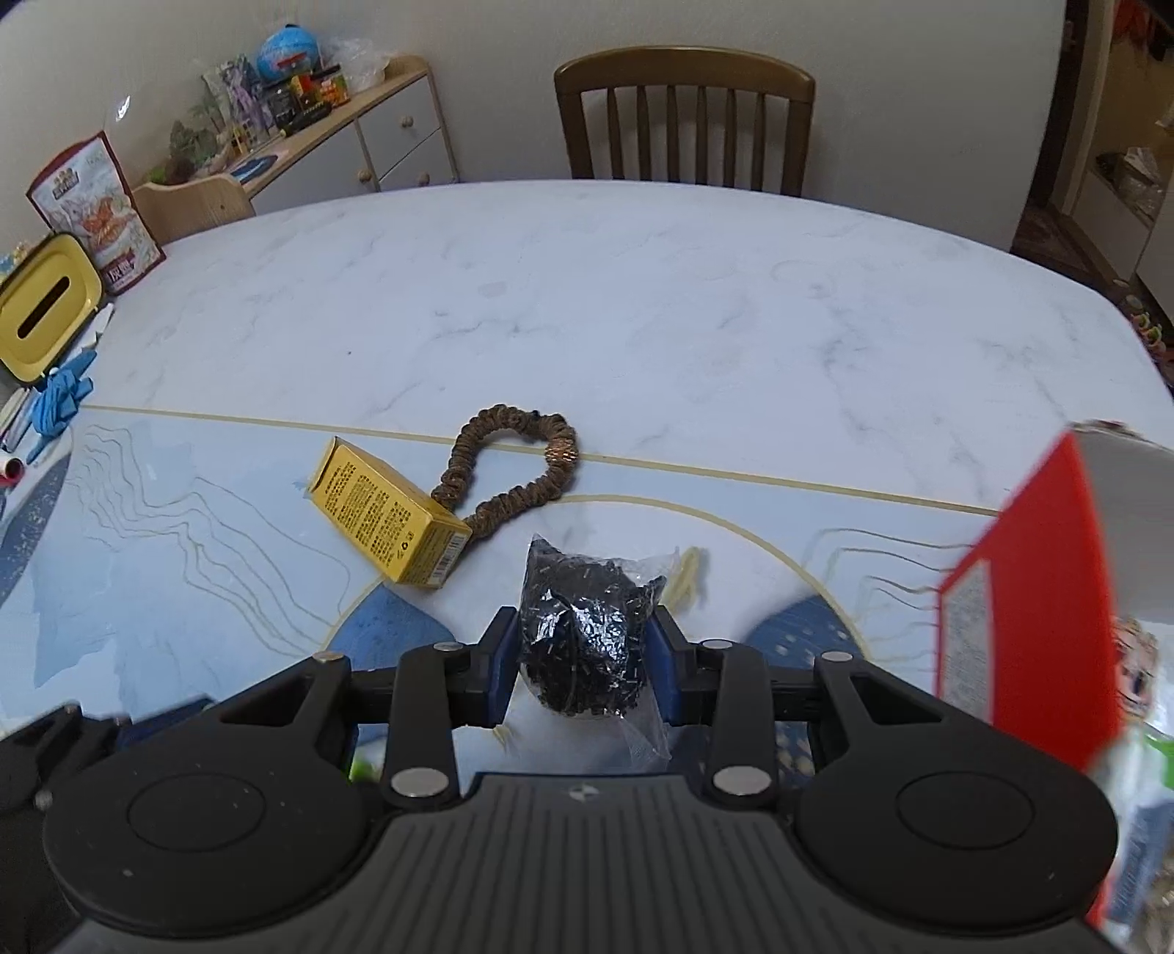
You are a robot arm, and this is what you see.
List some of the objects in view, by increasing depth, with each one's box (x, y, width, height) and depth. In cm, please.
- yellow box: [310, 437, 161, 151]; 20.5 cm
- brown beaded bracelet: [431, 404, 148, 136]; 25.0 cm
- wooden chair: [133, 174, 122, 70]; 54.0 cm
- wooden chair: [554, 46, 261, 150]; 72.9 cm
- white wooden cabinet: [246, 57, 210, 157]; 81.1 cm

